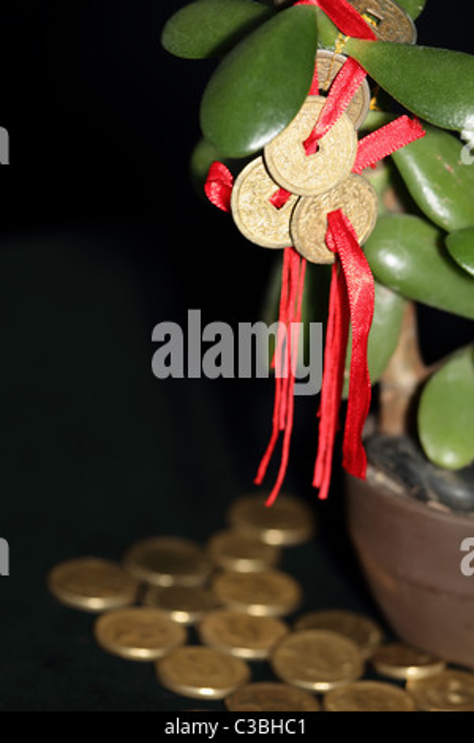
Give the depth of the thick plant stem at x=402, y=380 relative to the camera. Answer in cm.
55.2 cm
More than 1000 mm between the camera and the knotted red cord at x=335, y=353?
no
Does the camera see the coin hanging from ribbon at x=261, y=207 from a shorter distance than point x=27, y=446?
yes
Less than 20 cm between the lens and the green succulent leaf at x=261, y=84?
no
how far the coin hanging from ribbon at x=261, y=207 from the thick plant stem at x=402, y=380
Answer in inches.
4.1 in
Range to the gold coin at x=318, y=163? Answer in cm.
45.9 cm
